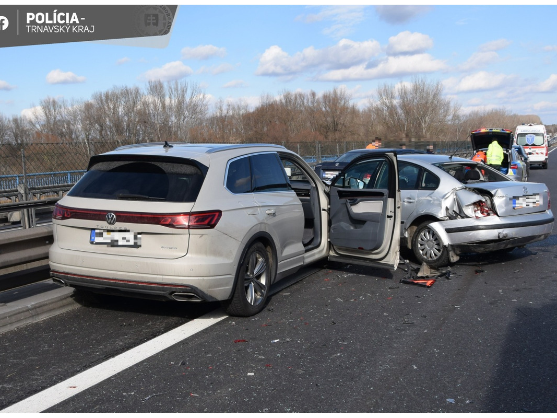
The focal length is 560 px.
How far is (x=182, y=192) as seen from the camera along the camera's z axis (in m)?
4.96

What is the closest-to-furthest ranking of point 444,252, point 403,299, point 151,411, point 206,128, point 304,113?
point 151,411, point 403,299, point 444,252, point 206,128, point 304,113

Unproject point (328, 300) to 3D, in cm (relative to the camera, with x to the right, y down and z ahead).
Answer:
(56, 101, 621)

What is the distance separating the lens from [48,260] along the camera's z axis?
578 cm

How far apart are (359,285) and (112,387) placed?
3.81 metres

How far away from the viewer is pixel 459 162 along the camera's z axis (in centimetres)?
859

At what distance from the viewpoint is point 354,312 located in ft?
18.9

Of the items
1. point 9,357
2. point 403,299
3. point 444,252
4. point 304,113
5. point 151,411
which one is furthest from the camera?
point 304,113

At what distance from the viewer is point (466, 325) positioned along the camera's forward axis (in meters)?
5.28

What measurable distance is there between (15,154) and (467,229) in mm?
9459

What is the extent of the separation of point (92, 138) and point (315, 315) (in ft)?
71.2

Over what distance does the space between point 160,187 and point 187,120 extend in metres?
45.7

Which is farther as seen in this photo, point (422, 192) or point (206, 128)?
point (206, 128)

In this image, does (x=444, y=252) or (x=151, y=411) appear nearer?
(x=151, y=411)

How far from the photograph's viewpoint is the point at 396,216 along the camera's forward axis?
6765 millimetres

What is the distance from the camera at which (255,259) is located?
18.4 feet

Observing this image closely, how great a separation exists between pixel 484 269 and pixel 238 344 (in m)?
4.45

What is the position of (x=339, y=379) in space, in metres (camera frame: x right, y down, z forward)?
(0.44, 1.22, 4.01)

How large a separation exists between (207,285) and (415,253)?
4.01m

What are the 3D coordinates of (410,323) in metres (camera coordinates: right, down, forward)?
(1.26, 1.10, 5.36)

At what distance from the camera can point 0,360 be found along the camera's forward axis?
4.38m

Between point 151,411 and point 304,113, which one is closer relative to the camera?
point 151,411

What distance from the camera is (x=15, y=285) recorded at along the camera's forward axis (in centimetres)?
558
